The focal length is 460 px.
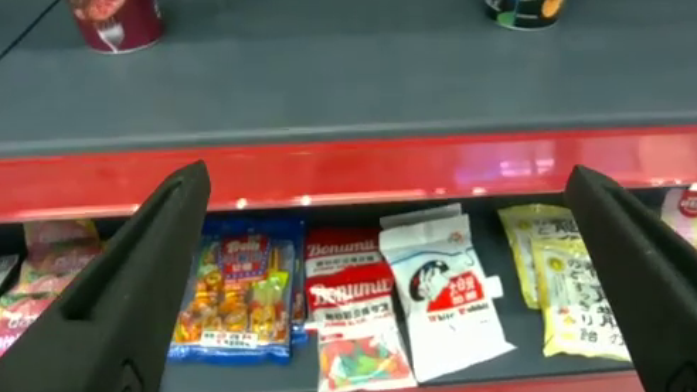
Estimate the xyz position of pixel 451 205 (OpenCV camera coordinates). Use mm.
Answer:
(169, 17, 761)

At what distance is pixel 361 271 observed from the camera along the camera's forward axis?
666 mm

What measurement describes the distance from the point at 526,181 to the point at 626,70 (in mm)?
131

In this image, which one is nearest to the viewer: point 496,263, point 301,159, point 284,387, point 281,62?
point 301,159

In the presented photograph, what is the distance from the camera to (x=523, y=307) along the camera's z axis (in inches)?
26.06

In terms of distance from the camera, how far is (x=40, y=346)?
0.241 feet

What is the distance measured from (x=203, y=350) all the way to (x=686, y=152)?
1.845ft

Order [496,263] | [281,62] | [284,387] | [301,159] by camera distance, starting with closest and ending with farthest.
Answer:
[301,159]
[281,62]
[284,387]
[496,263]

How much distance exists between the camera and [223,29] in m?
0.414

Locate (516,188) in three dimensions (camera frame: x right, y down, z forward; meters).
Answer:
(0.110, -0.004, 0.301)

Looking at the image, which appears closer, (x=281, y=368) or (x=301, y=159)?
(x=301, y=159)

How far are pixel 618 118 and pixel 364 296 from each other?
0.412 m

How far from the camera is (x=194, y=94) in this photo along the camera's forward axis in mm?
334

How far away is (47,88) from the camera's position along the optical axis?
349 mm

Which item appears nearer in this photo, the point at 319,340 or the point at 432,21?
the point at 432,21

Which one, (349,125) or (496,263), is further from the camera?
(496,263)

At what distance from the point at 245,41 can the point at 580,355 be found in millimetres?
571

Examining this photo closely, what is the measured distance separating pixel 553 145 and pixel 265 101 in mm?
194

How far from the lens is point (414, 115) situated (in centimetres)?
30.5

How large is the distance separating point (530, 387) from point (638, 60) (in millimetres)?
437

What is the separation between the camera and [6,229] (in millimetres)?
774

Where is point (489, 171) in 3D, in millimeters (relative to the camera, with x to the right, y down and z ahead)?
(91, -15, 297)

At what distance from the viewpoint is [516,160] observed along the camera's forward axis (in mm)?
295
